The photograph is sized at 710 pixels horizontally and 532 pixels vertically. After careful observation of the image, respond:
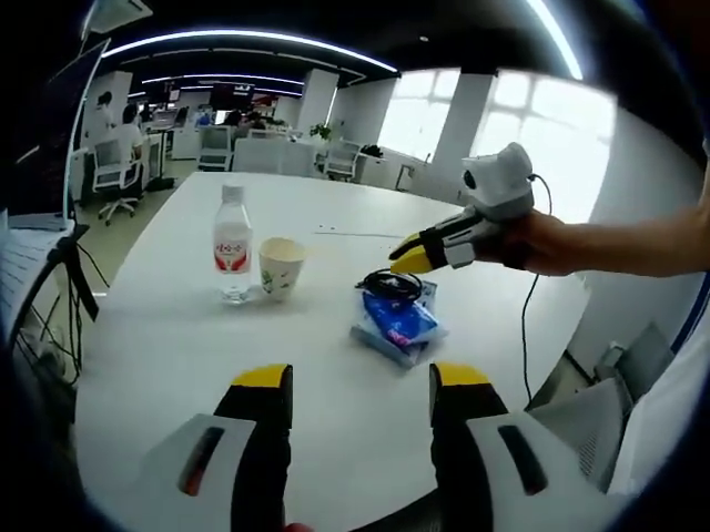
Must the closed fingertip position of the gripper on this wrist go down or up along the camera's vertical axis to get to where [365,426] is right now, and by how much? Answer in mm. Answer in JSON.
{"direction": "down", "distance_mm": 129}

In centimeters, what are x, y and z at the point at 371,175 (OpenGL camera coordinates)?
(13.5, 133.3, -337.3)

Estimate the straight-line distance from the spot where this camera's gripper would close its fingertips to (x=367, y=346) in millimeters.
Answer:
206

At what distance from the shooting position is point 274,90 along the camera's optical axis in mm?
4745

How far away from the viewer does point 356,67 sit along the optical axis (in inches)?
152.63

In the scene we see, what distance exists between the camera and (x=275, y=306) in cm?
33.5

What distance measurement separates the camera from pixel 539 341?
425mm

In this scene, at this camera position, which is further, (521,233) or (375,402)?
(375,402)

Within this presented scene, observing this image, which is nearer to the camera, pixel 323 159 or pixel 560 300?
pixel 560 300

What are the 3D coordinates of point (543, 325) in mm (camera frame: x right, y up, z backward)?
(504, -171, -493)

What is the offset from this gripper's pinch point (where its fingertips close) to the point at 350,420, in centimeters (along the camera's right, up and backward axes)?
(-1.1, -12.2, -9.2)

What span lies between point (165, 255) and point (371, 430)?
0.46 m

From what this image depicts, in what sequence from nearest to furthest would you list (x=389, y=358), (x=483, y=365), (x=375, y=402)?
(x=375, y=402) < (x=389, y=358) < (x=483, y=365)

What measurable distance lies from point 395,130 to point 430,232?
441.8 centimetres

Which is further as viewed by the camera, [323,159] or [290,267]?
[323,159]

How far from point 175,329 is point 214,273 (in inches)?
5.48

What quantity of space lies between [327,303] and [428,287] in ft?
0.67

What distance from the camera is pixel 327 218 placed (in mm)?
679

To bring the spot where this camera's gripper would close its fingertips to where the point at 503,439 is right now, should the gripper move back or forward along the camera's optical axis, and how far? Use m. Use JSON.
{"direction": "back", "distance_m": 0.078}

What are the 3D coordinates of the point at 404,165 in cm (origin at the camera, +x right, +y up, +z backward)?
(60.7, 141.2, -313.1)

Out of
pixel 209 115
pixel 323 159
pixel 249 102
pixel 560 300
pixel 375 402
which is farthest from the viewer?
pixel 209 115

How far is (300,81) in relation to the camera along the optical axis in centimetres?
467.7

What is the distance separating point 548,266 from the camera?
205 mm

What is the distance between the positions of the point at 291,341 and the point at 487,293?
1.668 ft

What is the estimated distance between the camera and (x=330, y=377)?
10.26 inches

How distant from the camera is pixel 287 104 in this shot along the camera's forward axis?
5108 mm

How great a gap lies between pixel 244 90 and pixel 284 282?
11.277ft
